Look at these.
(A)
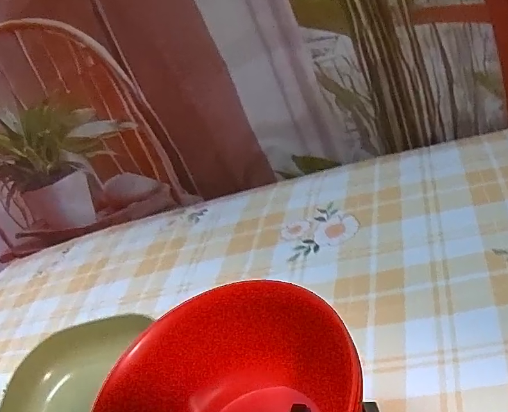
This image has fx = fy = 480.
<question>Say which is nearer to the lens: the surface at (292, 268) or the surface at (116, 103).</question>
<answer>surface at (292, 268)</answer>
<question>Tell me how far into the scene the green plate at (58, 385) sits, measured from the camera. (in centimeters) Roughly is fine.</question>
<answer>33</answer>
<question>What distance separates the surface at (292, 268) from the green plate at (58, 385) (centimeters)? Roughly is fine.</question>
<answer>21</answer>
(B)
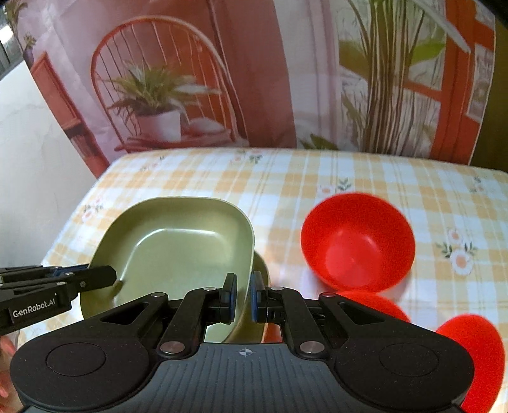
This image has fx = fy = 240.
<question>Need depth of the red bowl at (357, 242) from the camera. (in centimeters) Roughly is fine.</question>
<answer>25</answer>
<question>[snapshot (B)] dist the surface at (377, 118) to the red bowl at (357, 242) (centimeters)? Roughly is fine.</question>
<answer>27</answer>
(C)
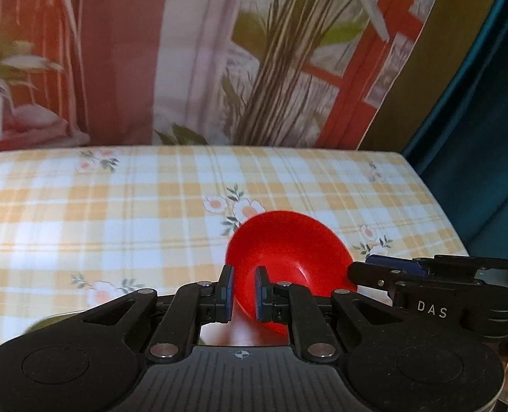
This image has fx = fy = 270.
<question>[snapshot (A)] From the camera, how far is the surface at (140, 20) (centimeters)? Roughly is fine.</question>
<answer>52</answer>
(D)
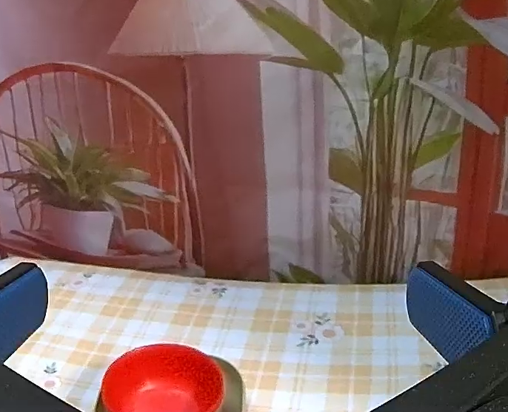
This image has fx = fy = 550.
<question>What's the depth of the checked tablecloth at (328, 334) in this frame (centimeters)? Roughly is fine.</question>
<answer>70</answer>
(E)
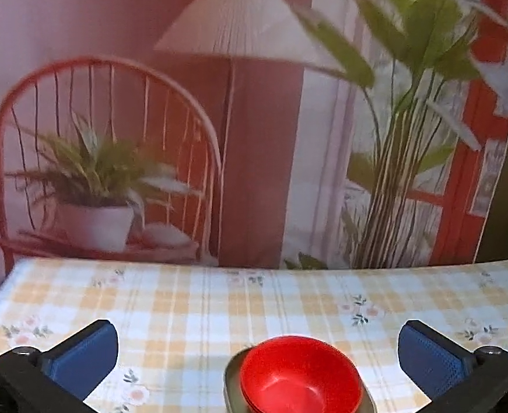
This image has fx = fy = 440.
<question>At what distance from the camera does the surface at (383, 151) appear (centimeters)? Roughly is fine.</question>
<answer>71</answer>
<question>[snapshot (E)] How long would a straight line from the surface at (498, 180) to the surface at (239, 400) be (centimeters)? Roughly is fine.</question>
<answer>65</answer>
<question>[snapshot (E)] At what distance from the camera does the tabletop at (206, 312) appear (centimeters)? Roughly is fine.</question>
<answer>60</answer>
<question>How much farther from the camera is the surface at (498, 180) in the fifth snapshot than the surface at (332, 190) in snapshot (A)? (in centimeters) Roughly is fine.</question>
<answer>30</answer>
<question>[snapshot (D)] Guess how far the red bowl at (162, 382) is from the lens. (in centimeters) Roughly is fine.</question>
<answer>57</answer>
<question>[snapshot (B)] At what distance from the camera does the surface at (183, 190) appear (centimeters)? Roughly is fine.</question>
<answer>40</answer>
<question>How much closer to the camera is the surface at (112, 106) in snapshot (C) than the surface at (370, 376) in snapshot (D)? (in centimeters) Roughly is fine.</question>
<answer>27</answer>
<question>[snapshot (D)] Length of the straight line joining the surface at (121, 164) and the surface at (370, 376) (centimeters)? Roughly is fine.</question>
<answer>51</answer>
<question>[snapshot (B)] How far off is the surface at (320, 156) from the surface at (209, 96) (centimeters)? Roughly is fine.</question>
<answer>27</answer>
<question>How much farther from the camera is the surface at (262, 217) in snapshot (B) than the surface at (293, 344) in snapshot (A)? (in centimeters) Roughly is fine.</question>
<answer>14</answer>
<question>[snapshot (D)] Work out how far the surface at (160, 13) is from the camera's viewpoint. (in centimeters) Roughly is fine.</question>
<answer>75</answer>
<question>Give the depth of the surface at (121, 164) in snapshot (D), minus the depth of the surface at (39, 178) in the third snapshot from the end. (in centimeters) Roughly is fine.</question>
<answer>63</answer>
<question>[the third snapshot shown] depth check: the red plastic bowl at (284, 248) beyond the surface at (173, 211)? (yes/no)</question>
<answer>no</answer>
